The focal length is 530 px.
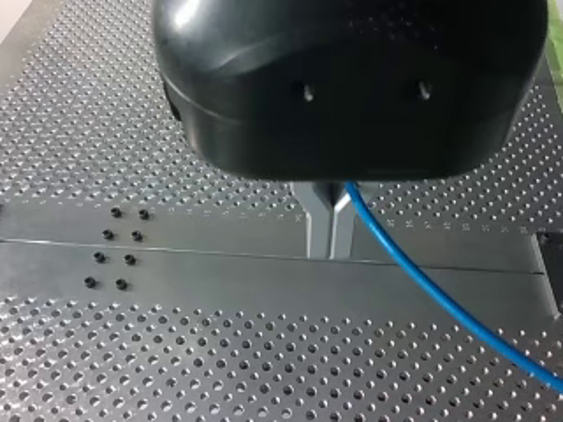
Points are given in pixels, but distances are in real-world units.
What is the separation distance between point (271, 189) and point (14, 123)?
1.115 feet

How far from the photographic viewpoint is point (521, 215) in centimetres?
58.3

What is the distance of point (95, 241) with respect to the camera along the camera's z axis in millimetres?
555

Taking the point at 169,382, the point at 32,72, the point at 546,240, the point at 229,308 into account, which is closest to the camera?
the point at 169,382

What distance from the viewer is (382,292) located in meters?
0.515

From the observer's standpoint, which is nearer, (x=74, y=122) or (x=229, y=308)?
(x=229, y=308)

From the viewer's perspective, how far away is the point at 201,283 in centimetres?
52.2

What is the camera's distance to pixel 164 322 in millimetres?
493

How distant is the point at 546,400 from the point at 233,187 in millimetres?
372

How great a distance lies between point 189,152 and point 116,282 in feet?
0.639

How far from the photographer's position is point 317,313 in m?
0.499

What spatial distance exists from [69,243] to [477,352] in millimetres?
412

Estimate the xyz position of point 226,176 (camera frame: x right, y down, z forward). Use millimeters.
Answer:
(-64, -40, 619)

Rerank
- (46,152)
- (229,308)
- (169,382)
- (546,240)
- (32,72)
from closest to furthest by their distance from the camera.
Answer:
(169,382) < (229,308) < (546,240) < (46,152) < (32,72)

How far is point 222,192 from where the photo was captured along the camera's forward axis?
23.75 inches

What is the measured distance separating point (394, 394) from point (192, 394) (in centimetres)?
17.1

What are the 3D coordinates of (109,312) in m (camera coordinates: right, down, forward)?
(-0.160, 0.095, 0.500)

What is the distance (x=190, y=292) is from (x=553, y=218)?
394 millimetres

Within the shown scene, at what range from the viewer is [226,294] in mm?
513

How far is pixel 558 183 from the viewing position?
614 millimetres

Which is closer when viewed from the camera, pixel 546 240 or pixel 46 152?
pixel 546 240

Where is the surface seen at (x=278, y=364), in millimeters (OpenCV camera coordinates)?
(-2, 135, 465)
